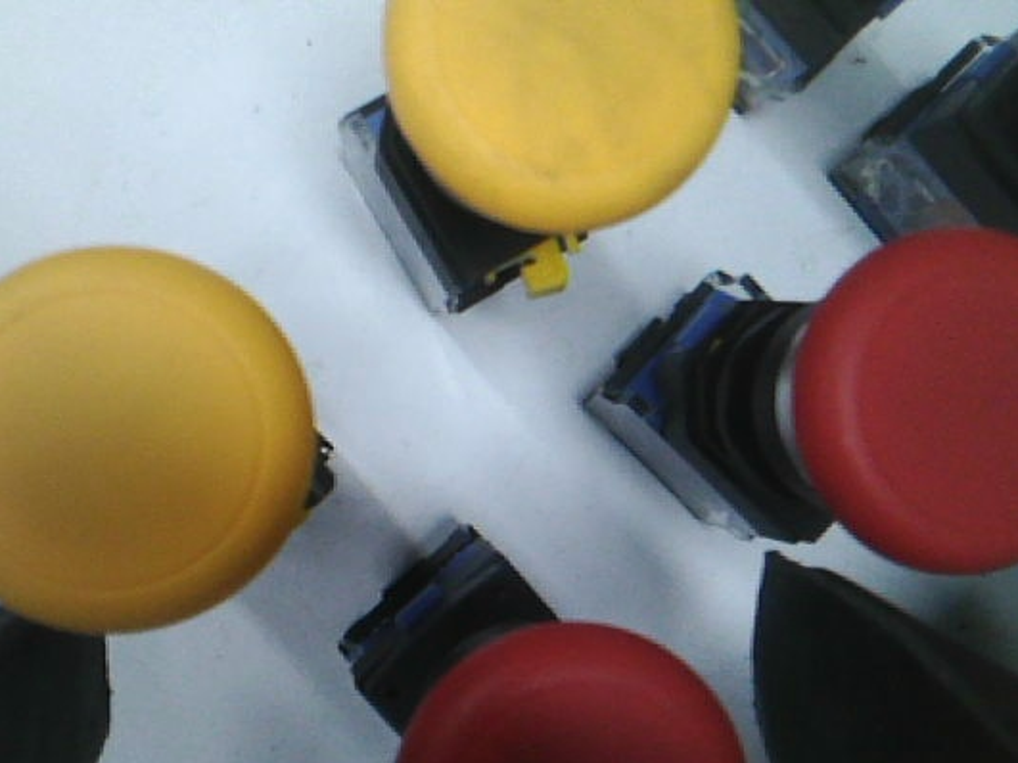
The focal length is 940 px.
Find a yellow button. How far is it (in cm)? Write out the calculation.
Position in the image: (114, 436)
Edges: (84, 249), (141, 627)
Apparent size = √((141 - 84)² + (627 - 249)²) = 382 px
Real size ≈ 3.7 cm
Distance from the camera = focal length × real size / apparent size = 940 × 3.7 / 382 = 9.1 cm
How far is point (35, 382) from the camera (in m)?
0.090
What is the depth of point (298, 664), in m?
0.166
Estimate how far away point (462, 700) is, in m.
0.096
